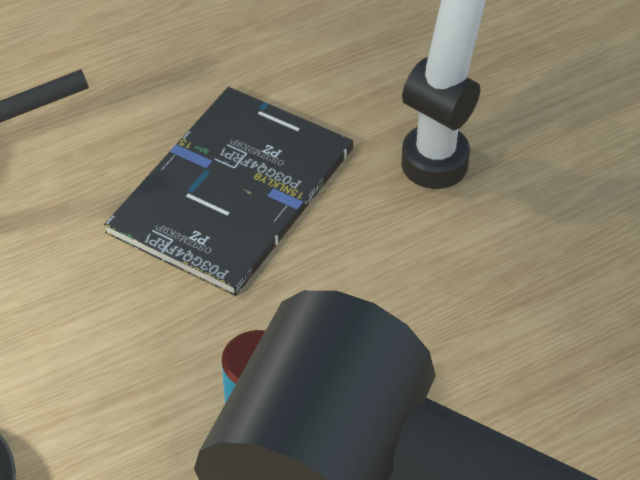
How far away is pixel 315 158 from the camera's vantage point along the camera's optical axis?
1660 millimetres

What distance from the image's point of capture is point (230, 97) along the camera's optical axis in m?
1.722

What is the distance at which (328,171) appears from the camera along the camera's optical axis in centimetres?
164.9

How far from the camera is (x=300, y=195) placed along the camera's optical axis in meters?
1.625

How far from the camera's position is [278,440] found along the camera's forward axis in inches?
27.99

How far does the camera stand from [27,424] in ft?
4.763

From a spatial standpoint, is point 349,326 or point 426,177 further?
point 426,177

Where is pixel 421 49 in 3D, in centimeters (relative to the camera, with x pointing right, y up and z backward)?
(12.3, 23.2, -179.6)

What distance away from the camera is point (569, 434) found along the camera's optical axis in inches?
56.94

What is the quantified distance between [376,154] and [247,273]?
23.2 cm

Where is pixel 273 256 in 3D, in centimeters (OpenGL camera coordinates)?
(-5.0, -1.8, -158.8)

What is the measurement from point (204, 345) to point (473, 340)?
0.276m

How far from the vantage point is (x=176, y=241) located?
1583 mm

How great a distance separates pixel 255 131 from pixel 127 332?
11.84 inches

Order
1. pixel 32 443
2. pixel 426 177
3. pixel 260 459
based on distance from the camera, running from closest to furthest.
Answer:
pixel 260 459, pixel 32 443, pixel 426 177

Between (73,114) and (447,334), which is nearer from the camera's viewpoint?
(447,334)

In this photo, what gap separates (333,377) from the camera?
2.409ft

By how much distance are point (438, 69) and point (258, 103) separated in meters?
0.262

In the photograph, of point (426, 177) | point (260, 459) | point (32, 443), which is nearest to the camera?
point (260, 459)

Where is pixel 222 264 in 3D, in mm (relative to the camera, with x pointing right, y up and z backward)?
(-103, -26, -1563)

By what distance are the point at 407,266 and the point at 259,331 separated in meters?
0.261

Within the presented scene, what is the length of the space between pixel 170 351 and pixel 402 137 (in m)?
0.391

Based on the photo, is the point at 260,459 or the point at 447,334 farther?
the point at 447,334
